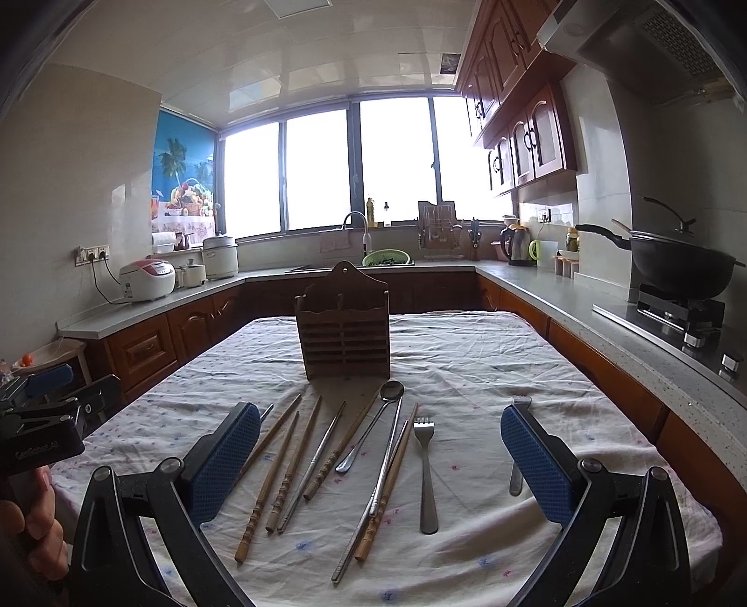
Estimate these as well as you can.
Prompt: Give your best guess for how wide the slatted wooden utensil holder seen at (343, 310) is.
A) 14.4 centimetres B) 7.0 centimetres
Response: A

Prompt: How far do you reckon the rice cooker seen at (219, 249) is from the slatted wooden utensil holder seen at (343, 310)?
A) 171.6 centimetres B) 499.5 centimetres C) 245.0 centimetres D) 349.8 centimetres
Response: A

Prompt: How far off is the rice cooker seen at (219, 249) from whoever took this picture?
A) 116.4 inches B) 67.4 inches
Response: B

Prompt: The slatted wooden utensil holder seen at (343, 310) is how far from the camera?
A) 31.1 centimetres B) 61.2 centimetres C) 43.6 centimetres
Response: C

